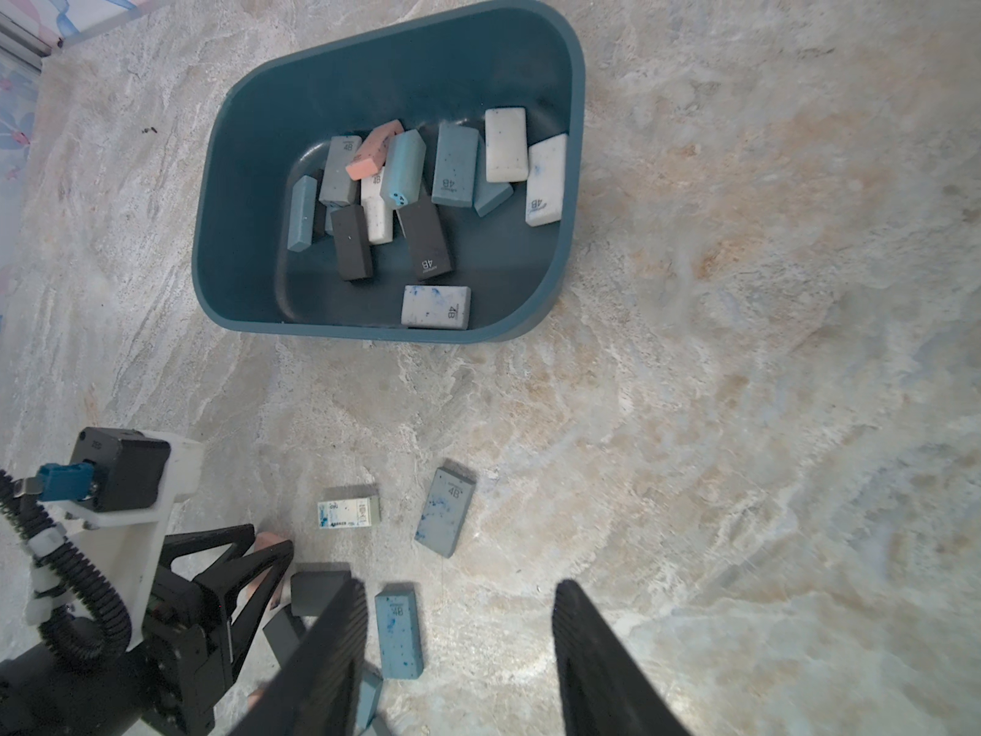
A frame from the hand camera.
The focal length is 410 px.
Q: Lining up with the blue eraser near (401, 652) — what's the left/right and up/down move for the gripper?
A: 3.8 cm left, 16.7 cm down
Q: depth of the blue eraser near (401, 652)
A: about 25.0 cm
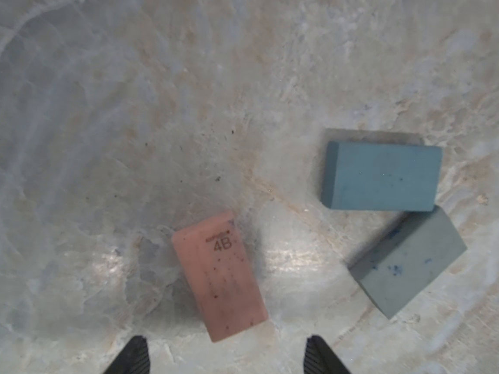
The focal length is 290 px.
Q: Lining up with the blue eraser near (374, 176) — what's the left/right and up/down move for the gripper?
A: 5.6 cm right, 3.9 cm up
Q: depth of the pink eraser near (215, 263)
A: about 11.0 cm
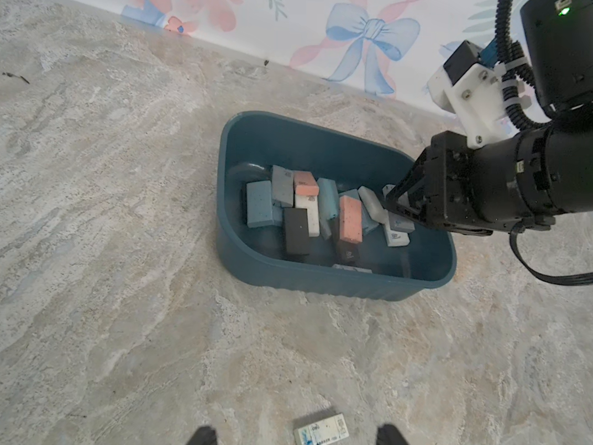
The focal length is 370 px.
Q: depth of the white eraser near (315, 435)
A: about 29.0 cm
